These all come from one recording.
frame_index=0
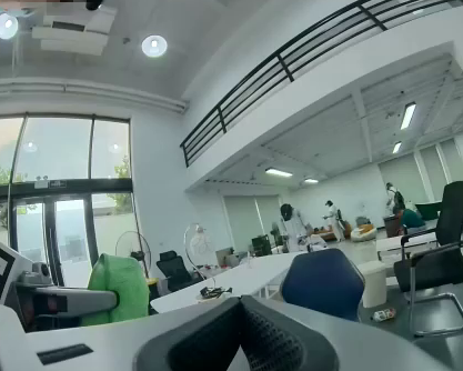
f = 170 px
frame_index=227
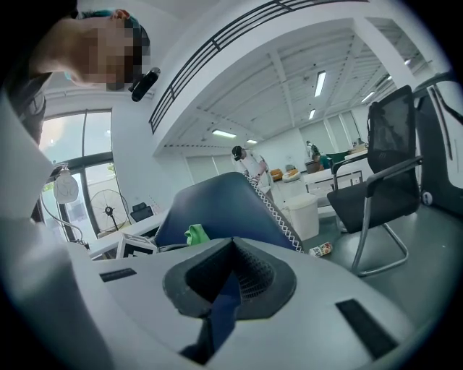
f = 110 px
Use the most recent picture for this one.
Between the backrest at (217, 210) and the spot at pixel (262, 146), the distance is 6.30 metres.
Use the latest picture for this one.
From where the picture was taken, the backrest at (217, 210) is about 0.27 metres away.
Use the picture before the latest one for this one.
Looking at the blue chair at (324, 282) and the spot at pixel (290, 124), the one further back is the spot at pixel (290, 124).
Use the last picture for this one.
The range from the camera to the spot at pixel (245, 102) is 2.60 metres.
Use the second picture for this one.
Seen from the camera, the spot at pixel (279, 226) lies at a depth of 0.19 metres.
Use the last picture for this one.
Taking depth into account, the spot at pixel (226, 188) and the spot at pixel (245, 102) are 3.27 metres apart.
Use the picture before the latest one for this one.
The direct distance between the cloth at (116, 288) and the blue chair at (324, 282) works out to 0.96 metres.
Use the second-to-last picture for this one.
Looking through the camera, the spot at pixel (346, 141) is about 3.89 metres away.
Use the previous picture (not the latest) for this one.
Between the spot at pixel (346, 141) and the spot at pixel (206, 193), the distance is 4.00 metres.
